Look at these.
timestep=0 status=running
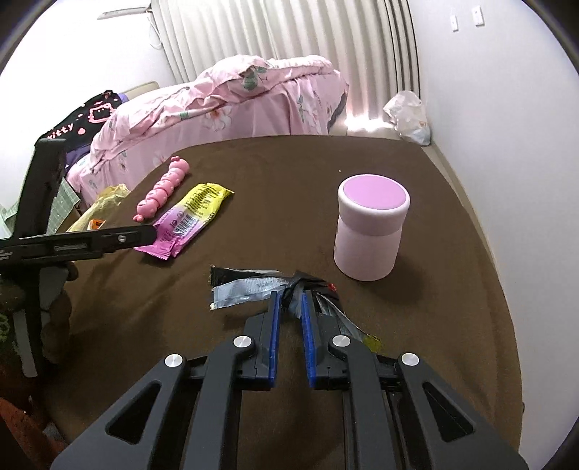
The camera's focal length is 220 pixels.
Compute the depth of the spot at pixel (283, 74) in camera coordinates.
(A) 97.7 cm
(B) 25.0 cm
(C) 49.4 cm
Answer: C
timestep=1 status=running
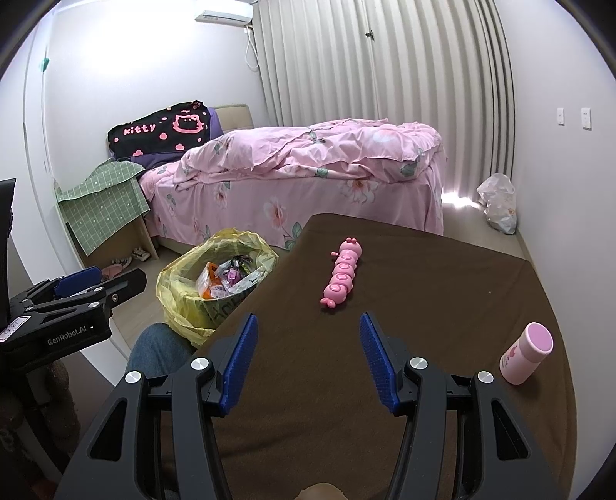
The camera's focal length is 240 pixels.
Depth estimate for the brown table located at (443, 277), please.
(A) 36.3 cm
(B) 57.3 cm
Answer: A
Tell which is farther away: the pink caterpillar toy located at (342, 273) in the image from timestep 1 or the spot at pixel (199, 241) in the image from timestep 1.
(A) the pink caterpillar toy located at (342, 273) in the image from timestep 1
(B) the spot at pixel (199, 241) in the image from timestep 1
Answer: B
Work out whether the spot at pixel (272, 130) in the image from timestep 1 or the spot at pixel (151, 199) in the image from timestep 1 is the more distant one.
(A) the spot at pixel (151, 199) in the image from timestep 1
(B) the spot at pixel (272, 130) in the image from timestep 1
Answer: A
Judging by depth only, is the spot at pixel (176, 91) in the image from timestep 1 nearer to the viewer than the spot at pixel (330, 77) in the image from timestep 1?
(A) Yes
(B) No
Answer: A
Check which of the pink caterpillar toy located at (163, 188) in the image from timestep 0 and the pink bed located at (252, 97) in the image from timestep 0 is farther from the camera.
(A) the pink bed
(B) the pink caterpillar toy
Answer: A
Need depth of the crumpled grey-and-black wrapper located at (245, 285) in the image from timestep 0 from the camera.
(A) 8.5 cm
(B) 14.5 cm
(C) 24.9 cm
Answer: B
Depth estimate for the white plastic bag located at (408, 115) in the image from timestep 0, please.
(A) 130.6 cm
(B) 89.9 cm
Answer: A
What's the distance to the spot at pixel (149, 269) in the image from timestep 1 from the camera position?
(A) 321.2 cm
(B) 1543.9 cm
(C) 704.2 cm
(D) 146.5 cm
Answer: D
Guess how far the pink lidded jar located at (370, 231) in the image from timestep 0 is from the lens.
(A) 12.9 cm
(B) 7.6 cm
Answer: A
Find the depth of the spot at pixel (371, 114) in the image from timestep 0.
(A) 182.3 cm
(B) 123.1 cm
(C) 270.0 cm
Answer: A
